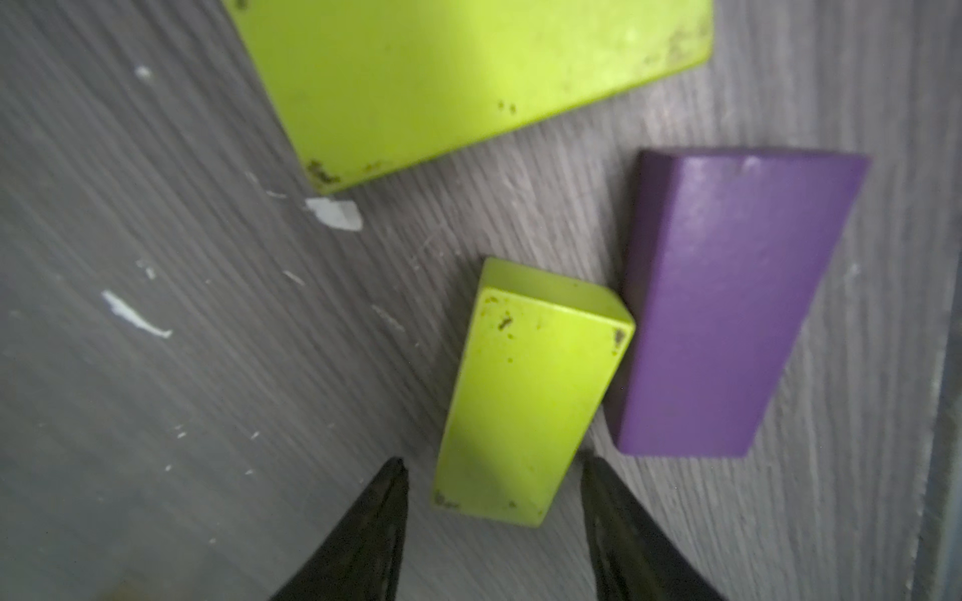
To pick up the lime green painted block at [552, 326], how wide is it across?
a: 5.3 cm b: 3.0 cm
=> b
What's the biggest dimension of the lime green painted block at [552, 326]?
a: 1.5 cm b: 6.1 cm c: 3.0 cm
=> b
